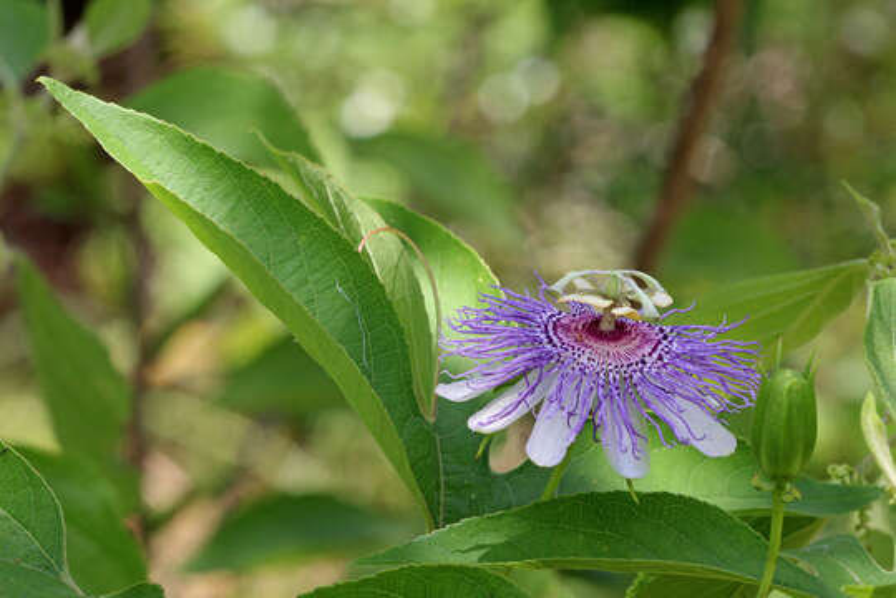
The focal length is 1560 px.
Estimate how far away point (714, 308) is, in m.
0.384
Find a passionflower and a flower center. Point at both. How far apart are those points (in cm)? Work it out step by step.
Passionflower: pixel (599, 367), depth ≈ 33.5 cm
Flower center: pixel (604, 341), depth ≈ 34.4 cm
Offset in the image plane ≈ 0.6 cm
Depth offset = 34.4 − 33.5 = 0.9 cm
Total distance = √(offset in the image plane² + depth offset²) = √(0.6² + 0.9²) = 1.1 cm
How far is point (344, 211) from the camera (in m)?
0.339
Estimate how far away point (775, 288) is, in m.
0.385
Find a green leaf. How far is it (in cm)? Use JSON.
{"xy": [284, 274], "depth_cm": 32.2}
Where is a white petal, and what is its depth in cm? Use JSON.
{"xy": [508, 407], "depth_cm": 33.3}
